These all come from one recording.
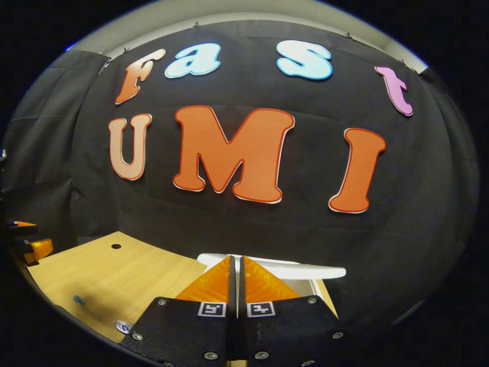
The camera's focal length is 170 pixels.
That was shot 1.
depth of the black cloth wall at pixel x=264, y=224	49.3 centimeters
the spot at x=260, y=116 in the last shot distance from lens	41.4 centimeters
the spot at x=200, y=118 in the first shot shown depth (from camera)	43.9 centimeters
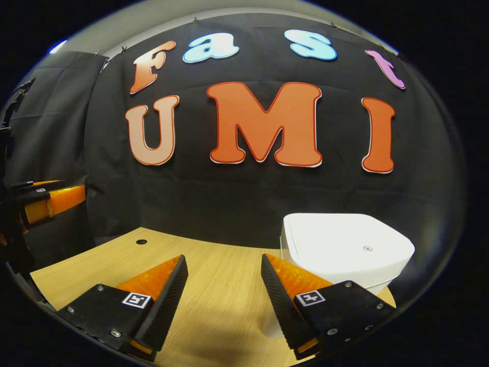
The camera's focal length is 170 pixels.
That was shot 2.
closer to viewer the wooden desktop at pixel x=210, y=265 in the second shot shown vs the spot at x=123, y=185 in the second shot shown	the wooden desktop at pixel x=210, y=265 in the second shot shown
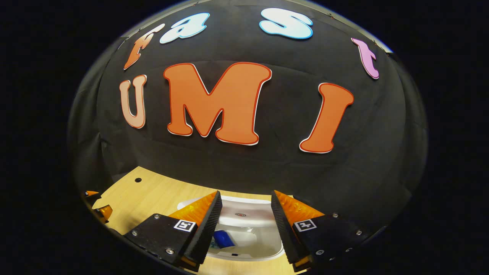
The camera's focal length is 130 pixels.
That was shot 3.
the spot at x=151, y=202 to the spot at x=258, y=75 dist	71.9 centimeters
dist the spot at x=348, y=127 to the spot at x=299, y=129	20.5 centimeters
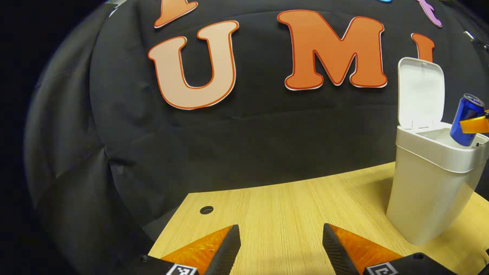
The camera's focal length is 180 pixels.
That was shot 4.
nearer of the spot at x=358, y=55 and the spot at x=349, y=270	the spot at x=349, y=270
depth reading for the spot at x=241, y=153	67.9 centimeters
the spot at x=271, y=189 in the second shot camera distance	50.8 centimeters
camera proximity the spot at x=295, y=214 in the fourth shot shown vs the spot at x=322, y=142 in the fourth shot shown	the spot at x=295, y=214 in the fourth shot shown
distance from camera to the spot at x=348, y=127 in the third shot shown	32.7 centimeters
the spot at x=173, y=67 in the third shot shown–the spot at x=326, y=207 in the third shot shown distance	95.5 centimeters
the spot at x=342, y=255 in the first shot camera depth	46.8 centimeters
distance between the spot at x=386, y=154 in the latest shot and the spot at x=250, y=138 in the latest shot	63.1 centimeters
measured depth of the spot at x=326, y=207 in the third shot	45.5 centimeters
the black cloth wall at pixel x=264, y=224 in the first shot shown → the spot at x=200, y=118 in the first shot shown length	41.7 centimeters
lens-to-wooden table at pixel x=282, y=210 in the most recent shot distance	54.8 centimeters
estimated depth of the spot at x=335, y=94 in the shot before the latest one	28.1 centimeters
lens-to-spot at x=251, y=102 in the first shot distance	41.0 centimeters
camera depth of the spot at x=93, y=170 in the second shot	51.8 centimeters
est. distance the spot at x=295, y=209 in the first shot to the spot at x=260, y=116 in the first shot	31.9 centimeters
